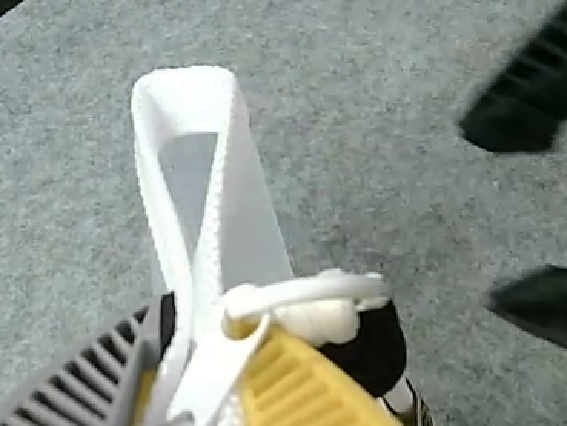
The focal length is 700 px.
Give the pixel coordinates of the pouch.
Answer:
[260,222]

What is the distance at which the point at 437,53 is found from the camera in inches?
16.53

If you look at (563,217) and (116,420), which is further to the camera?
(563,217)

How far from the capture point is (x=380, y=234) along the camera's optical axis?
36.4 centimetres

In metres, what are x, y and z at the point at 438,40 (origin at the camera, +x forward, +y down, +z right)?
(0.424, -0.102, 0.091)

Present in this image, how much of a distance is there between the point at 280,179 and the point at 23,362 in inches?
6.58

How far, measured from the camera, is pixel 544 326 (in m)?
0.14

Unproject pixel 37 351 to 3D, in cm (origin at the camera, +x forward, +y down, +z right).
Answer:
(35.1, 7.2, -12.7)

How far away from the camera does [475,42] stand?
420 mm

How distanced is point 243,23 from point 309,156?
0.12 metres

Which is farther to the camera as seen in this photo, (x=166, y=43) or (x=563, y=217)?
(x=166, y=43)

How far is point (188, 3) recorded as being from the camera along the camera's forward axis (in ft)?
1.54

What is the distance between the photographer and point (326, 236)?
1.202ft

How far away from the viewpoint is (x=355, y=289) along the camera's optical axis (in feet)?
0.44

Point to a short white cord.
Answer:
(312, 292)

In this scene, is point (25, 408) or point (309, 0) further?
point (309, 0)

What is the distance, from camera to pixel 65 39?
466 mm

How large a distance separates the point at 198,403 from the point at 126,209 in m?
0.29
